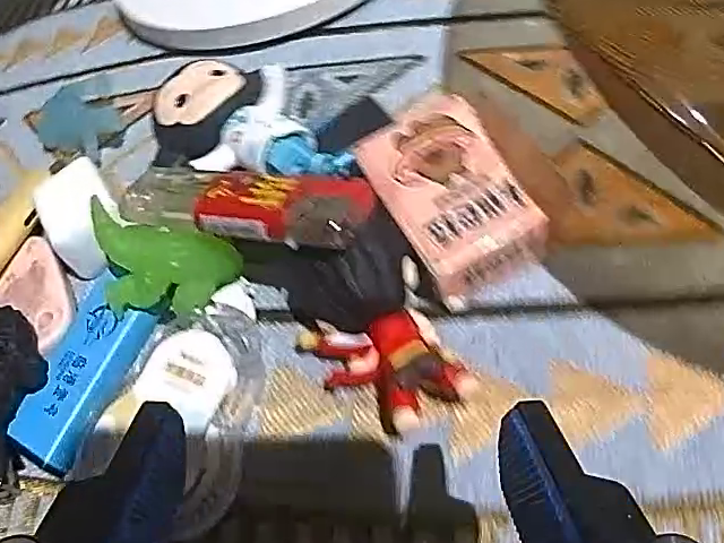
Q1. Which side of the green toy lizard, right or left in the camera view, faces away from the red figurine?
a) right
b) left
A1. b

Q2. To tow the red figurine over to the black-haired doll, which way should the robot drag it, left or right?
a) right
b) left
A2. b

